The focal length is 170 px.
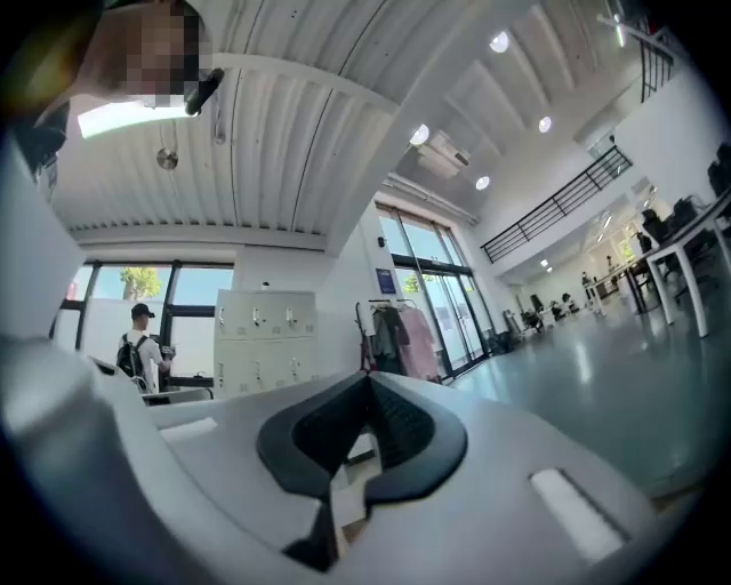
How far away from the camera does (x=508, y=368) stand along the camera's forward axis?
2872 millimetres

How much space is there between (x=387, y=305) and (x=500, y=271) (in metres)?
5.656

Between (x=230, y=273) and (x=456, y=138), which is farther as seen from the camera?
(x=456, y=138)

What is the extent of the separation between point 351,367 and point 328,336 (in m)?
0.466

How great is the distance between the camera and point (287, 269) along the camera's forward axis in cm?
210.7

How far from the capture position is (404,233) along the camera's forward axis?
4.225 m

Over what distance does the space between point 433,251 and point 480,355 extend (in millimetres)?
3041

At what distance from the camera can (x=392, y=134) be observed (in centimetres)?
111.0

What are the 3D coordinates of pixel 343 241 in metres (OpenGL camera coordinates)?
(-0.371, 0.619, -2.309)

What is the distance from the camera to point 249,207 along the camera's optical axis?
5.501 ft

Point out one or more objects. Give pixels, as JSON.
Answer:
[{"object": "backpack", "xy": [139, 352]}]

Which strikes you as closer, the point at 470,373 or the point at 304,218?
the point at 304,218

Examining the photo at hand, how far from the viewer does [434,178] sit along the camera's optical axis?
4.634 m

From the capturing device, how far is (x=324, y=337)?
1.980 meters

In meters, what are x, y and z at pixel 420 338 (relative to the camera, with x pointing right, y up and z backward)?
(0.676, -0.697, -2.192)

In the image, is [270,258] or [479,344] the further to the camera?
[479,344]

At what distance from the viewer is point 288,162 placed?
1.361 metres

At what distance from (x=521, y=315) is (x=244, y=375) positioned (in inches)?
314.96
